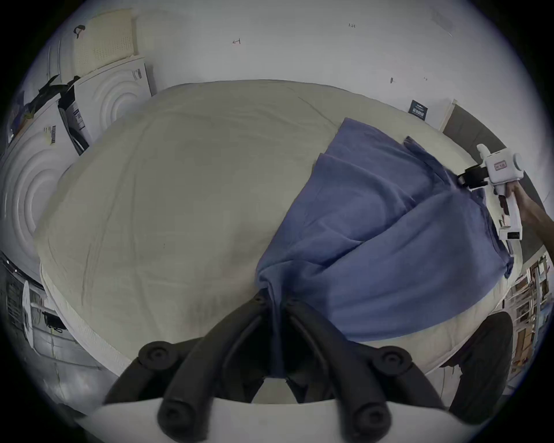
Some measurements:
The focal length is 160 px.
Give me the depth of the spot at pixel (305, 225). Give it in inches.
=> approximately 6 in
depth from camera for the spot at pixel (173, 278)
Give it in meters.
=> approximately 0.12 m
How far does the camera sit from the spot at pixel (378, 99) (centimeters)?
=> approximately 73 cm
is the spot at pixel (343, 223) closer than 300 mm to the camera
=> yes
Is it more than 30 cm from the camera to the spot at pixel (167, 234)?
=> no
